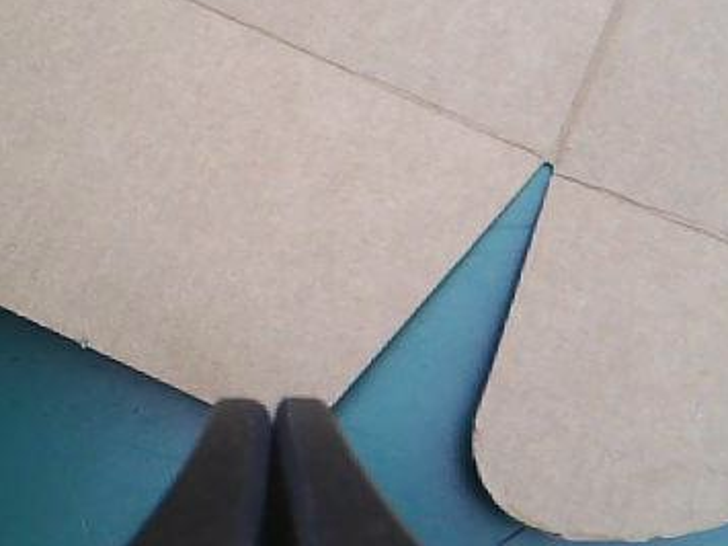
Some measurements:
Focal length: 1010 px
Distance from camera to the surface at (554, 261): does it exceed 10 centimeters?
Yep.
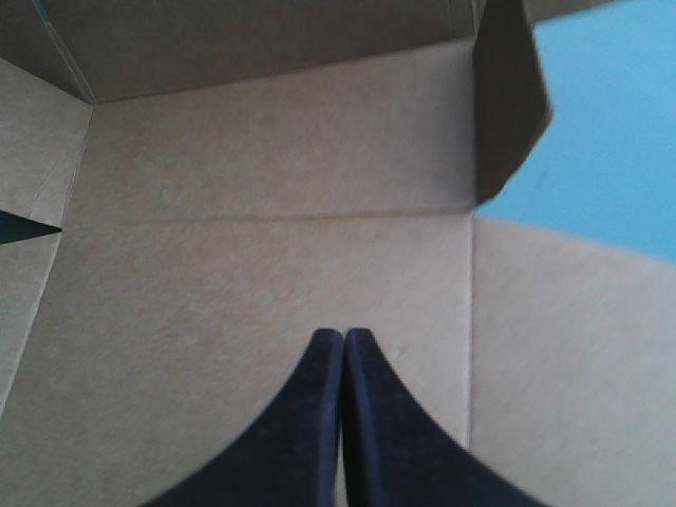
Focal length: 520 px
Distance from camera to the surface at (586, 97): does it exceed 20 centimeters?
Yep.
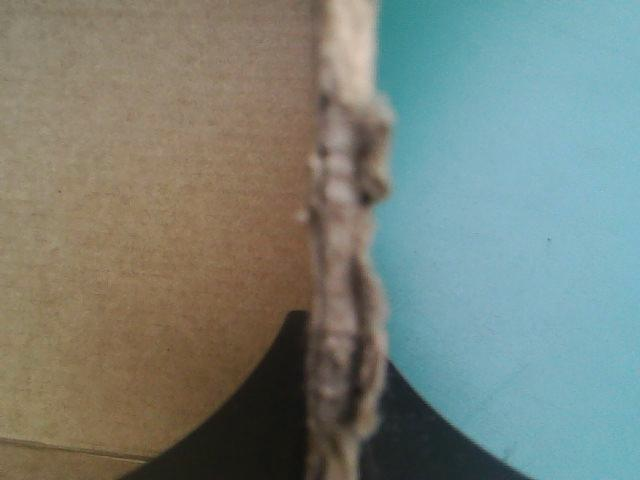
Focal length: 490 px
Distance from camera to the surface at (207, 463): does it exceed 3 centimeters?
Yep.
